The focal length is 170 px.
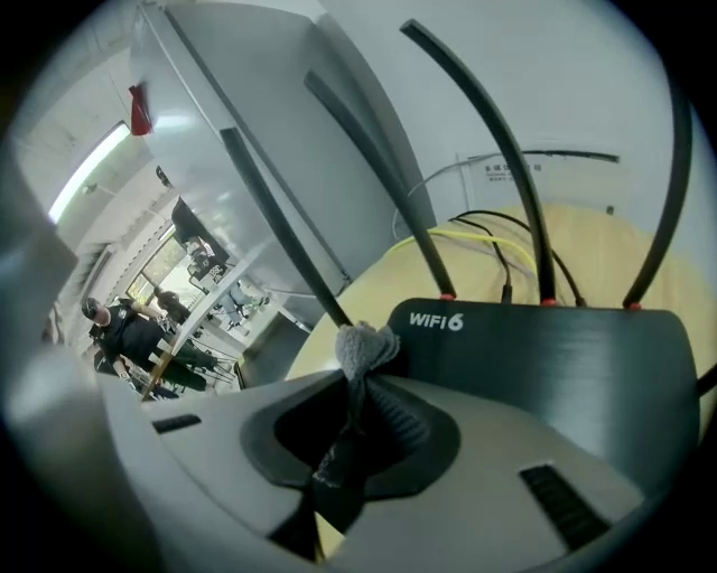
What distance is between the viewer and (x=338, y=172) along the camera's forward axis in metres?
0.33

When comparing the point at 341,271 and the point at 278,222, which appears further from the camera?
the point at 341,271

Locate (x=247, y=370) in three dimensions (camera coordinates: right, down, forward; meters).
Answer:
(-0.506, 0.396, 0.636)

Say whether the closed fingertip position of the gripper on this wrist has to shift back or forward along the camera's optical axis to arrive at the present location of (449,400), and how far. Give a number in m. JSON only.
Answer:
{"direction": "back", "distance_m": 0.048}

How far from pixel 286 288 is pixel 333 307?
409 millimetres

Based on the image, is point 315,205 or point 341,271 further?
point 341,271

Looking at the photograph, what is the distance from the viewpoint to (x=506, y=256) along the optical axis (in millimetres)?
164

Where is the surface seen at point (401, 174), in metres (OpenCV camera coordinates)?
(0.164, -0.415, 0.555)

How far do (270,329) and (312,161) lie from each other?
0.77 meters

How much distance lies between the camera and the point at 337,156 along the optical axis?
324 mm

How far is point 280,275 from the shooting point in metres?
0.42

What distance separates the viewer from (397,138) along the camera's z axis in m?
0.45

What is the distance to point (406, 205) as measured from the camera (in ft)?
0.32

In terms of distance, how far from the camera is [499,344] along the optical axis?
3.28 inches

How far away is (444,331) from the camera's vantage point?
11.0 cm

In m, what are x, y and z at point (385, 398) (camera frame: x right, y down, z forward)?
(0.014, 0.059, 0.076)

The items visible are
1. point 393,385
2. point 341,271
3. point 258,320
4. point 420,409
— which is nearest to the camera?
point 420,409

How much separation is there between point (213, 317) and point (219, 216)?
852mm

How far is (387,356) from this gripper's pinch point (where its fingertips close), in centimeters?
2.7

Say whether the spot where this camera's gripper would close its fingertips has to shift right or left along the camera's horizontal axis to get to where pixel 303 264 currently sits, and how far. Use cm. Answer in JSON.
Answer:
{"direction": "left", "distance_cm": 2.5}

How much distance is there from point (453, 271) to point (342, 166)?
0.33 m

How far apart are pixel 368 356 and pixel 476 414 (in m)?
0.07

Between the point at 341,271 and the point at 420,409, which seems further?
the point at 341,271

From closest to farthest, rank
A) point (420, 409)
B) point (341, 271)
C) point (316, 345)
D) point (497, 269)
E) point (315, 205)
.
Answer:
point (420, 409)
point (497, 269)
point (316, 345)
point (315, 205)
point (341, 271)

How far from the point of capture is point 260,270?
1.612 ft

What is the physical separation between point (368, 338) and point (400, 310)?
50mm

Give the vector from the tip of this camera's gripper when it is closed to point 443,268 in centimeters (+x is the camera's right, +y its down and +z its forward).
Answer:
(7.4, -6.6, 1.8)
